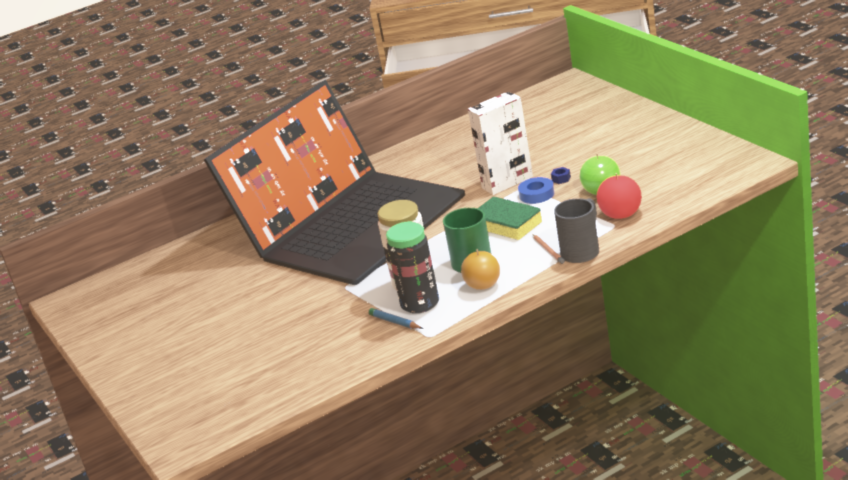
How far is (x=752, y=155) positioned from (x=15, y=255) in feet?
4.380

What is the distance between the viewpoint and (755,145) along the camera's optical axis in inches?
98.64

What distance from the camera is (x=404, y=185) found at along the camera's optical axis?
2.587 meters

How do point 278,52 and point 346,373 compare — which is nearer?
point 346,373

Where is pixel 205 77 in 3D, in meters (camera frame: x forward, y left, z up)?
(5.415, 0.863, 0.642)

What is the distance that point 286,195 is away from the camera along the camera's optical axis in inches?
98.68

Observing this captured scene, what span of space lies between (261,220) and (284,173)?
0.107 meters

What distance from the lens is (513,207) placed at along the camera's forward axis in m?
2.405

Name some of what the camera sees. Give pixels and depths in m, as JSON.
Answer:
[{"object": "box", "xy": [500, 142], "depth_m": 2.485}, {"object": "jar", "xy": [412, 267], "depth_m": 2.170}]

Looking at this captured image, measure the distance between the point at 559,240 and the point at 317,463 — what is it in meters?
0.971

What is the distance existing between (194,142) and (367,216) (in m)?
2.514

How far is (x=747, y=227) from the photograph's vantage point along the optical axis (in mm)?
2633

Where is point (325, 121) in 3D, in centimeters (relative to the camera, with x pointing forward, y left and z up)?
(259.6, 18.7, 22.4)

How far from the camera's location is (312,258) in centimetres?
241.2

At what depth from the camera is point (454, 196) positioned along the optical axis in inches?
99.00

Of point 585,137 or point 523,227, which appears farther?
point 585,137

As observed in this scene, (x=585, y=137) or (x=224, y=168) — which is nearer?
(x=224, y=168)

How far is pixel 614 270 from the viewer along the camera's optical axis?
3148mm
